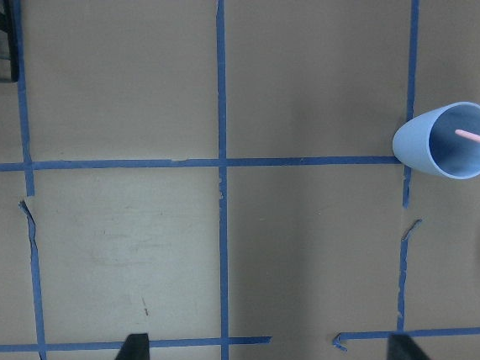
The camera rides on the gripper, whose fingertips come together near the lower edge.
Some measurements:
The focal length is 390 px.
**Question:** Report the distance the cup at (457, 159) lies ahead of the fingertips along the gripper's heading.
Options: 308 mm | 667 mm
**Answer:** 308 mm

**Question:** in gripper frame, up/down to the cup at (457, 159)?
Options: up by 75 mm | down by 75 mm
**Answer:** up by 75 mm

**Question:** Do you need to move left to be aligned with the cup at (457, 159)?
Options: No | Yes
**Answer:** No

